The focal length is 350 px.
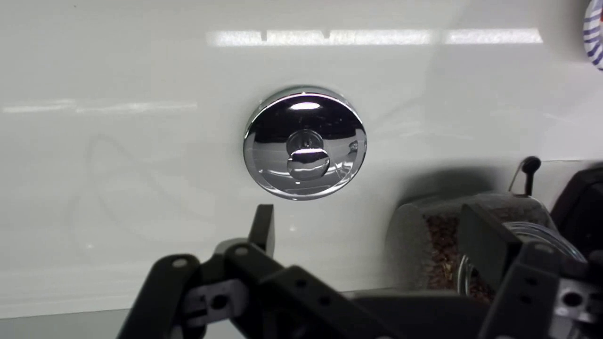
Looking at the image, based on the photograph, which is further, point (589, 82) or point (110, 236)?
point (110, 236)

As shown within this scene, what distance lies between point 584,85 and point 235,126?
35.9cm

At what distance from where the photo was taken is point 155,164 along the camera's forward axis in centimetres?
36.6

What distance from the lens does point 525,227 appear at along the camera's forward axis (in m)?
0.309

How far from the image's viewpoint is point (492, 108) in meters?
0.360

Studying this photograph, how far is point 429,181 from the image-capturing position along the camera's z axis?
0.407m

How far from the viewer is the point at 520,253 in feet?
0.373

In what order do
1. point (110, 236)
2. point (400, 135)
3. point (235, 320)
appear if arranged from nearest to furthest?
1. point (235, 320)
2. point (400, 135)
3. point (110, 236)

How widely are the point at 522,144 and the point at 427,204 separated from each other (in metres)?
0.128

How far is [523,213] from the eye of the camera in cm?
34.4

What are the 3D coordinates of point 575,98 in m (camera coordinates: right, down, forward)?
(0.284, -0.076, 0.362)

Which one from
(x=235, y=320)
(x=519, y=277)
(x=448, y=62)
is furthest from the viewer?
(x=448, y=62)

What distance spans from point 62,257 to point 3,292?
0.369 ft

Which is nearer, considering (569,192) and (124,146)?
(124,146)

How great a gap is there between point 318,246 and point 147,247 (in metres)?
0.214

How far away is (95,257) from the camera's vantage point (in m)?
0.434

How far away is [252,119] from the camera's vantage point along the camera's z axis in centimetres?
34.0

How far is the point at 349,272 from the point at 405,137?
0.697 ft

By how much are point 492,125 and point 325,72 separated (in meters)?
0.193

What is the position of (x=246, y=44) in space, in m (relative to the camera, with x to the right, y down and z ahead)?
(-0.051, -0.112, 0.307)

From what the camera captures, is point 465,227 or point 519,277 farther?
point 465,227

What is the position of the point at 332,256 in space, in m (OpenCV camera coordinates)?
(0.038, 0.114, 0.461)

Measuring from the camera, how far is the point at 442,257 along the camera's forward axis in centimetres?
32.8
